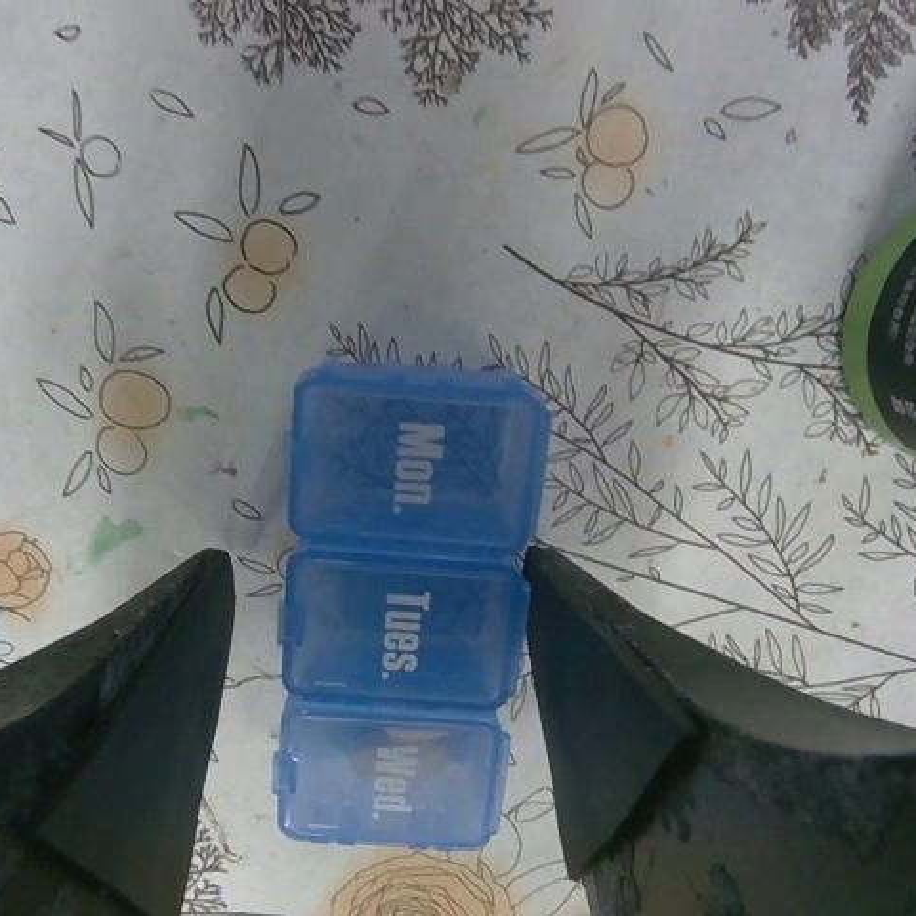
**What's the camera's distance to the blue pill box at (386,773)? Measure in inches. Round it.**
about 6 in

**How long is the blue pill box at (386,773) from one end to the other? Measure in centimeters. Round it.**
about 4 cm

